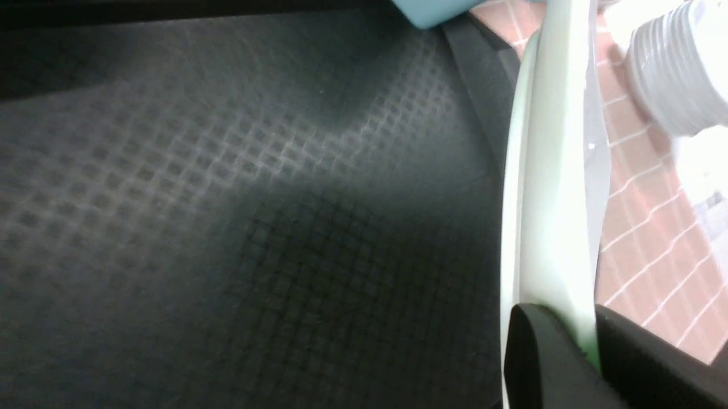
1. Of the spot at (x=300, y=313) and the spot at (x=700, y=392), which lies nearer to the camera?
The spot at (x=700, y=392).
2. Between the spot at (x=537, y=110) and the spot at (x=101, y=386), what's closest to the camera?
The spot at (x=537, y=110).
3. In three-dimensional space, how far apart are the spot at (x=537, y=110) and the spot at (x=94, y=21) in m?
0.216 metres.
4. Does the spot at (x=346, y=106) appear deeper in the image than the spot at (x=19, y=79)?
Yes.
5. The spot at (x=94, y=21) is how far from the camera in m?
0.241 metres.
